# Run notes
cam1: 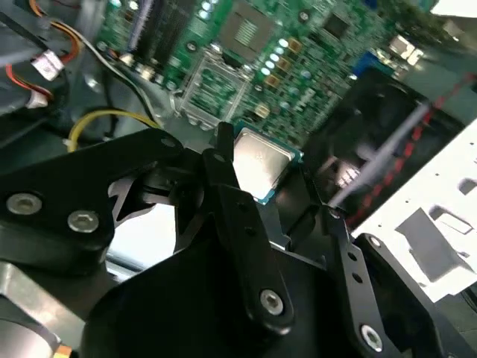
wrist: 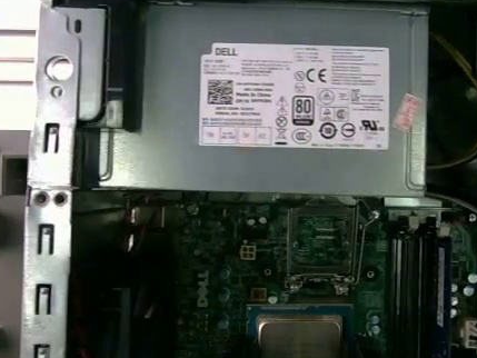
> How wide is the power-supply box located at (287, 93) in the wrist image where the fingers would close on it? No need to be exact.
78 millimeters.
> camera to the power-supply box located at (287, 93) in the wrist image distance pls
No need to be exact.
181 millimeters.
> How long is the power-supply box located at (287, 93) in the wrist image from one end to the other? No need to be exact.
116 millimeters.
